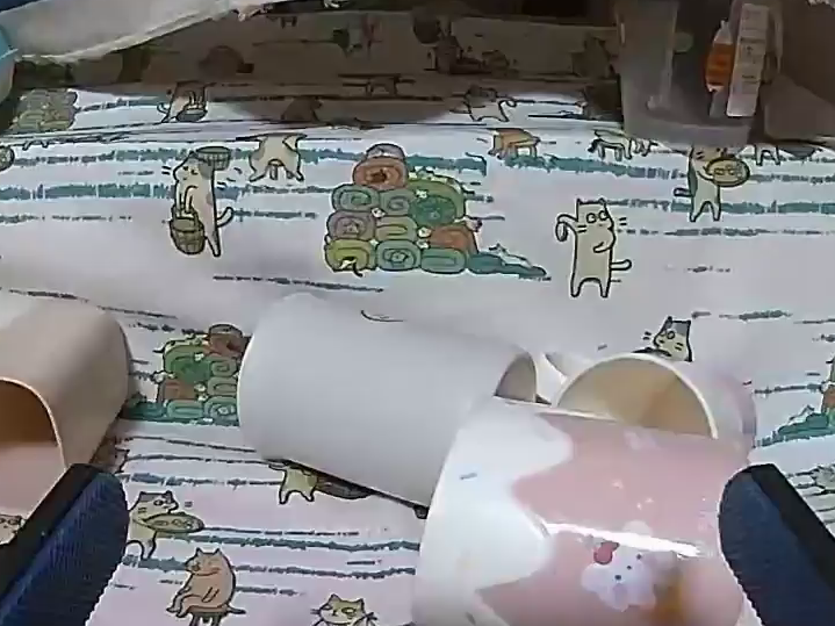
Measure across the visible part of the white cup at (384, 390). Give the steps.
Physical size ≈ 7.3 cm
Endpoints: (361, 486), (402, 321)
Apparent size = √((402 − 361)² + (486 − 321)²) = 170 px
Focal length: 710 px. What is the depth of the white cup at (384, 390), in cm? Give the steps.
Depth = focal length × physical size / apparent size = 710 × 7.3 / 170 = 30.5 cm
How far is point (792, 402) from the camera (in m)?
0.386
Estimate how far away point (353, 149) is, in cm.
34.4
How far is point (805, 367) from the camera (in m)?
0.386
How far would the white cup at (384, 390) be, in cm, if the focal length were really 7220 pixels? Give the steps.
Depth = focal length × physical size / apparent size = 7220 × 7.3 / 170 = 310.0 cm
